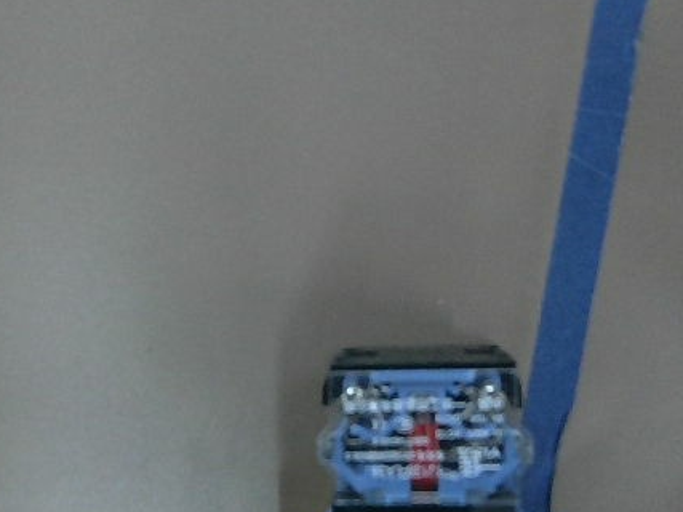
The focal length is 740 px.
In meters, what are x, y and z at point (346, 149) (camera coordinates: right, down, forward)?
(0.001, -0.021, 0.152)

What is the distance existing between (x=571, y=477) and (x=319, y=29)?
0.344 ft

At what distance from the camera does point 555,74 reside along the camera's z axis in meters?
0.148

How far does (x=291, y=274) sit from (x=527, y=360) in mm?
51

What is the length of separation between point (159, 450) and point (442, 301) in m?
0.069

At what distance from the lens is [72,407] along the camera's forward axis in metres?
0.159

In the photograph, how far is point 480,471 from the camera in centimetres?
12.0

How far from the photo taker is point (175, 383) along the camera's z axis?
0.157 metres

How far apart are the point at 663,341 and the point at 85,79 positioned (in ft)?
0.424

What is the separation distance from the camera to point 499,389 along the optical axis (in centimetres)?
12.2

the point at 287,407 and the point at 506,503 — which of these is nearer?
the point at 506,503

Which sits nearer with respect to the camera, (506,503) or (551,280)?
(506,503)

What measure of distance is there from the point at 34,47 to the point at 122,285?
0.052 m

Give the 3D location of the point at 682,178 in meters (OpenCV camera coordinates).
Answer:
(0.067, -0.015, 0.147)

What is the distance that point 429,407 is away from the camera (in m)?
0.122

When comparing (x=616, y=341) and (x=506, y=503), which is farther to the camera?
(x=616, y=341)

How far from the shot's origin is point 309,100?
152 millimetres

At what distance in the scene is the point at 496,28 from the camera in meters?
0.148

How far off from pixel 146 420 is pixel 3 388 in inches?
1.27

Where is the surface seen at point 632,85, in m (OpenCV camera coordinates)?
(0.057, -0.033, 0.147)

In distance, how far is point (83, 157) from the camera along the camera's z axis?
6.15 inches
